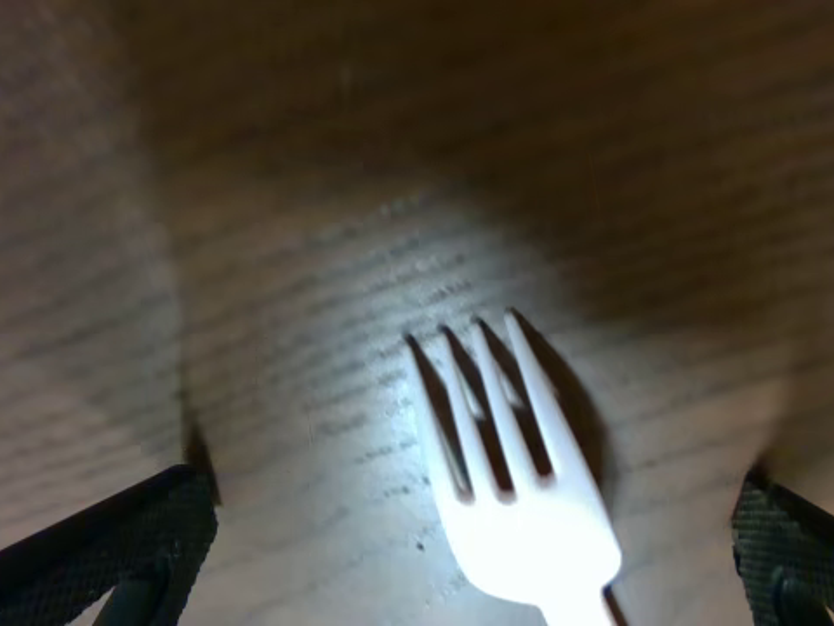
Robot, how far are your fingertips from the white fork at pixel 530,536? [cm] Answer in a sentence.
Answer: I'd put it at 1.3 cm.
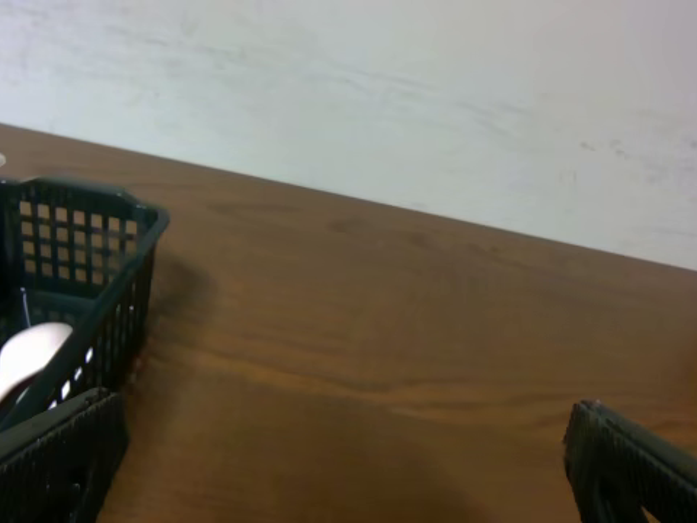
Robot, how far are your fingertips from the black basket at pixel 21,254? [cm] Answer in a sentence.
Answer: I'd put it at 33.1 cm.
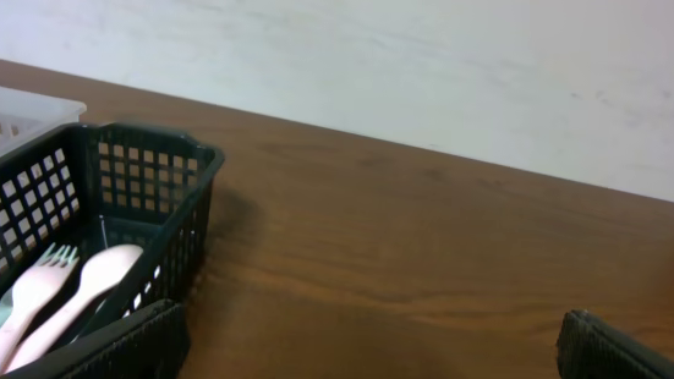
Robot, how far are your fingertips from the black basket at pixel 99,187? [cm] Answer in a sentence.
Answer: I'd put it at 33.1 cm.
